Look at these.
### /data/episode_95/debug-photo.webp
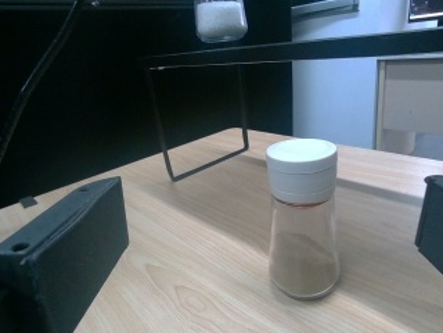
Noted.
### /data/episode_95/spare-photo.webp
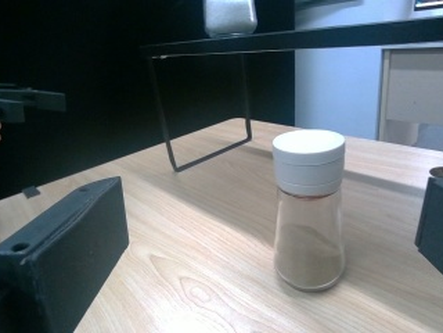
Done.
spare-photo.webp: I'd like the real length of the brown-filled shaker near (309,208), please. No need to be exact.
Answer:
17 centimetres
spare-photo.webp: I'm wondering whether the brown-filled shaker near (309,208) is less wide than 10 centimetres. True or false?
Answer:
true
